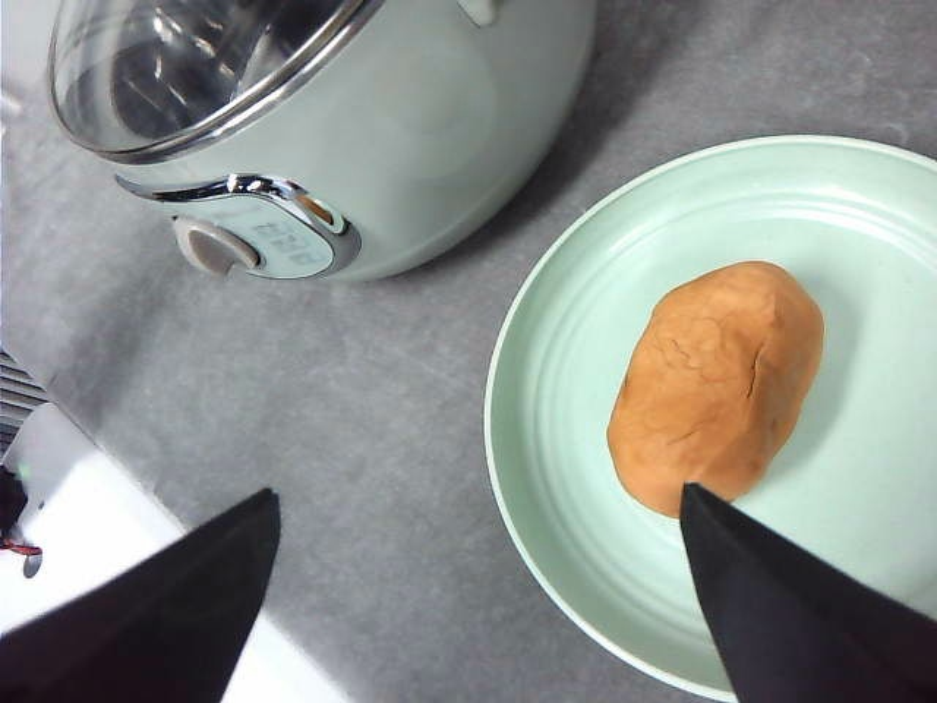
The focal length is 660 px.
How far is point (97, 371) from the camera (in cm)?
46.7
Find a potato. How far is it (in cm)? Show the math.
Pixel: (723, 365)
Endpoints: (664, 513), (763, 263)
Size in pixels = sqrt((763 - 664)**2 + (513 - 263)**2) = 269 px
Physical size ~ 8.9 cm
Depth = focal length * physical size / size in pixels = 660 * 8.9 / 269 = 21.8 cm
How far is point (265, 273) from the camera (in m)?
0.319
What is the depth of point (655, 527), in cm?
24.8
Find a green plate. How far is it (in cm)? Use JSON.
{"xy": [841, 211], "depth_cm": 25.2}
